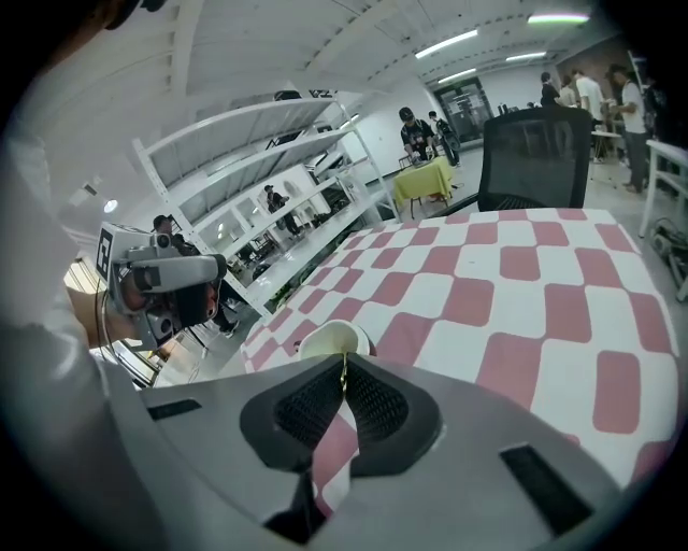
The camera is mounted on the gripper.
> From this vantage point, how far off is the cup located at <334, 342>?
23.0 cm
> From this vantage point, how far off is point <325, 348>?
23.2 cm
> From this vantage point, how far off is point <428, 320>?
21.7 cm
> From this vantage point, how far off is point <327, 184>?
131.7 cm
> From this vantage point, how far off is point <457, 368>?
14.9 cm
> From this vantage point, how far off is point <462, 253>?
26.8 cm
